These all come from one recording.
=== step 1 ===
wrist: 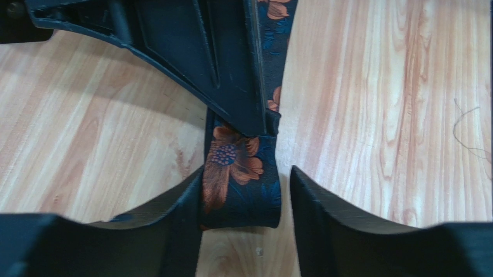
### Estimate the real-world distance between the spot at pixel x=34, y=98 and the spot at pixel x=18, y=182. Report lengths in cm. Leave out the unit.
5.2

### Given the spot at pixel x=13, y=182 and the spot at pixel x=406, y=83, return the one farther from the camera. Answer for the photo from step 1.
spot at pixel x=406, y=83

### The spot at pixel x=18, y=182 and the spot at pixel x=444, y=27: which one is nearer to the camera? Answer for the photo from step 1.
spot at pixel x=18, y=182

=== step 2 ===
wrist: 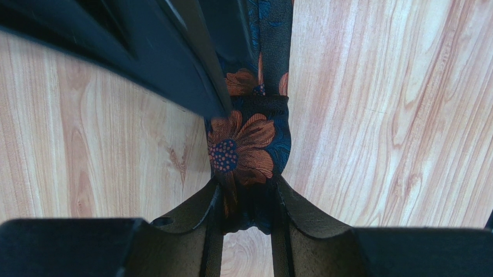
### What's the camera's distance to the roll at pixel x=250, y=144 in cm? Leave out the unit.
12.0

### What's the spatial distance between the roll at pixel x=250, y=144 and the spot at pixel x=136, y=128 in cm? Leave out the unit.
7.3

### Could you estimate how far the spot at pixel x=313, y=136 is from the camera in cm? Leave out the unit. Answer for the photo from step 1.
16.8

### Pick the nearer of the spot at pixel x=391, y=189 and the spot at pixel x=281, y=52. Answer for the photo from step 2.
spot at pixel x=281, y=52

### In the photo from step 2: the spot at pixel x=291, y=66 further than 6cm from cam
Yes.

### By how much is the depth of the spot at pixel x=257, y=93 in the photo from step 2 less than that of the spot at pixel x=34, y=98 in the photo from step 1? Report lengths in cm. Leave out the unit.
3.8

